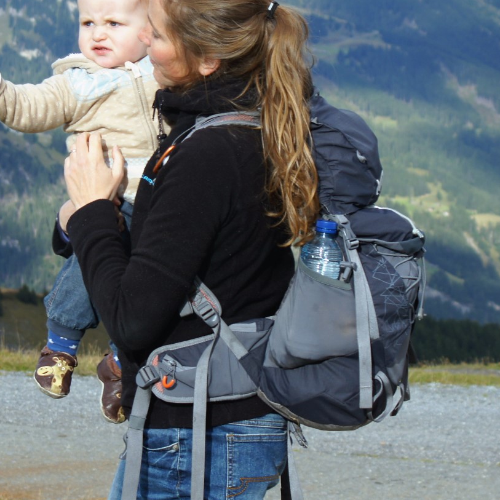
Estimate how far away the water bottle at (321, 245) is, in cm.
339.8
